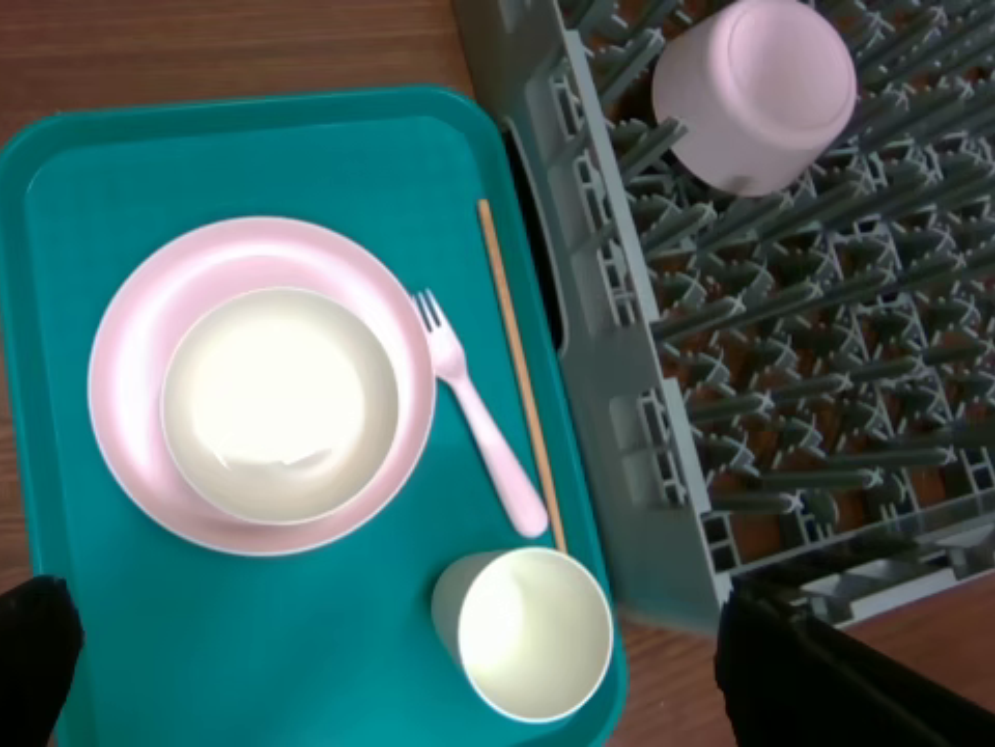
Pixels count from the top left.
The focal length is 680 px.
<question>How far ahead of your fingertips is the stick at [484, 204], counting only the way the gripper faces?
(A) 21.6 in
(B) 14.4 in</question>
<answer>(B) 14.4 in</answer>
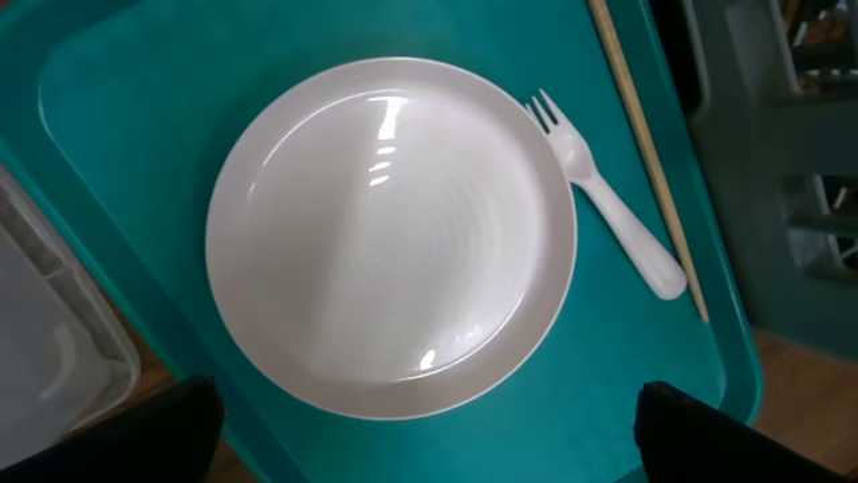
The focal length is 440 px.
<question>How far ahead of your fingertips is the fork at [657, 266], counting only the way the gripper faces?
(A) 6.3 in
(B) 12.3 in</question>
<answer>(A) 6.3 in</answer>
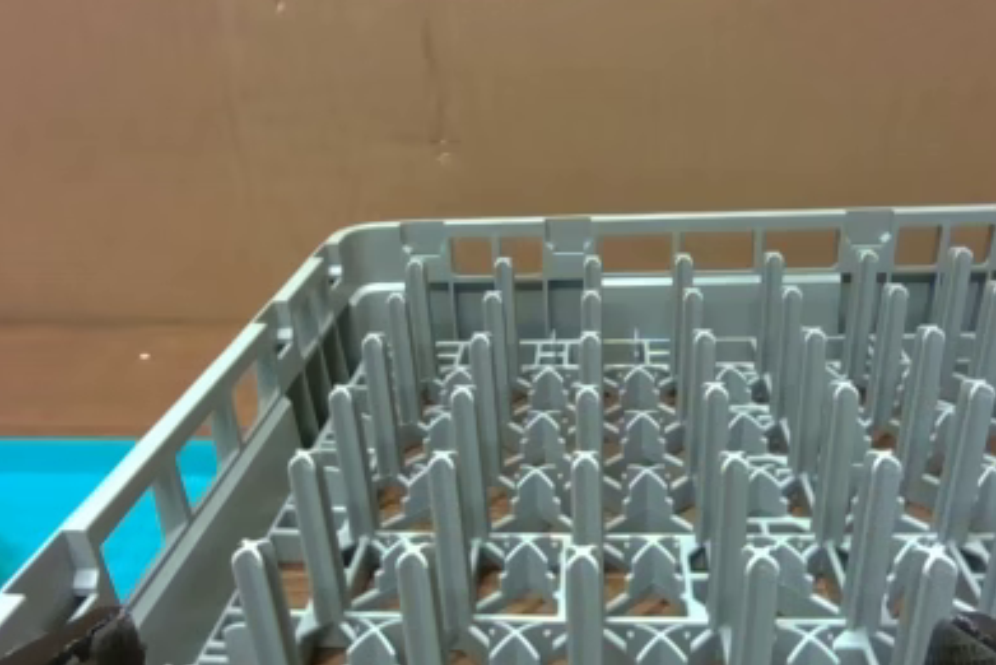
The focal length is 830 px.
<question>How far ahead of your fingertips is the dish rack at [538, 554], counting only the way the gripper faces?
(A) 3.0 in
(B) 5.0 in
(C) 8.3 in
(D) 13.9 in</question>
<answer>(C) 8.3 in</answer>
